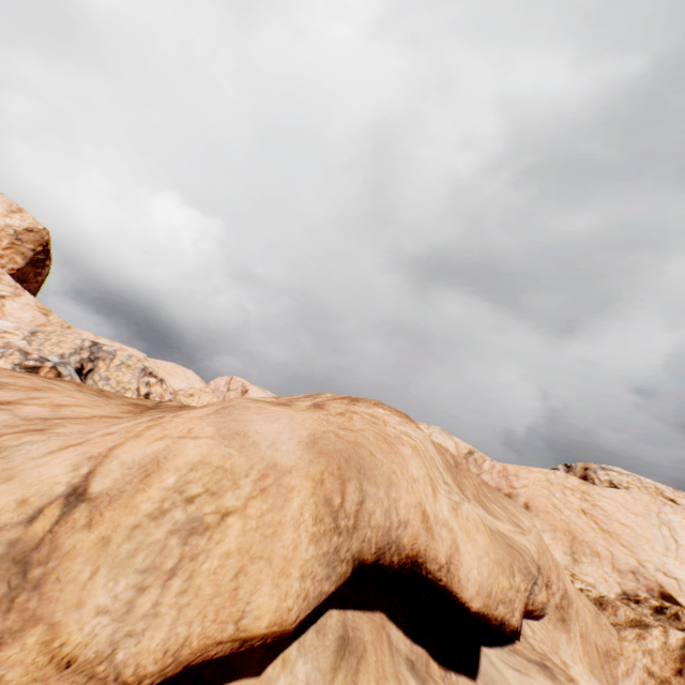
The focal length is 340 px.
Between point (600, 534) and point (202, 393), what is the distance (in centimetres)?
4667

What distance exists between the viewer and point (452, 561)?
4996 millimetres

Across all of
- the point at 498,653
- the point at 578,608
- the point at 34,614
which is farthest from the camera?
the point at 578,608

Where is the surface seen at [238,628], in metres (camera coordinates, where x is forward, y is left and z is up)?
(3.03, 0.92, -2.54)

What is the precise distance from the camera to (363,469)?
471cm

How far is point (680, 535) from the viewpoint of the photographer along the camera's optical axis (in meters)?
20.6

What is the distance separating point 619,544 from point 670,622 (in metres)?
10.6

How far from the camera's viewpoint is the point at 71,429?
4660mm

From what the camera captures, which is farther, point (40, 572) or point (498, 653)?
point (498, 653)

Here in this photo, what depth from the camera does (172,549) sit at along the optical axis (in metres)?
3.06

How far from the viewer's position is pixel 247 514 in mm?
3525

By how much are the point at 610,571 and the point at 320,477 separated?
24.5 metres

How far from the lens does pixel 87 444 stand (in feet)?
13.3

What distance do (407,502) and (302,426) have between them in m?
1.87

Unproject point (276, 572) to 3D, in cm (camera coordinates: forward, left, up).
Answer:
(338, 65, -226)

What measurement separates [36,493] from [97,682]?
1.65m

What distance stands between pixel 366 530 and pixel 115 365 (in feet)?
122

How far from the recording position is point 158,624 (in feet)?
9.07

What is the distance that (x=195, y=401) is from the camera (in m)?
48.9

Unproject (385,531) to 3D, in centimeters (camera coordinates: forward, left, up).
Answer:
(443, -56, -244)

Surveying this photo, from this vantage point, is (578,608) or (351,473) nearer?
(351,473)

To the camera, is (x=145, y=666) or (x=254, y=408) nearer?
(x=145, y=666)

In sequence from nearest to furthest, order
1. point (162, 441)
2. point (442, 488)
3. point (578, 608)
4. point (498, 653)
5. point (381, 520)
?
point (162, 441), point (381, 520), point (442, 488), point (498, 653), point (578, 608)
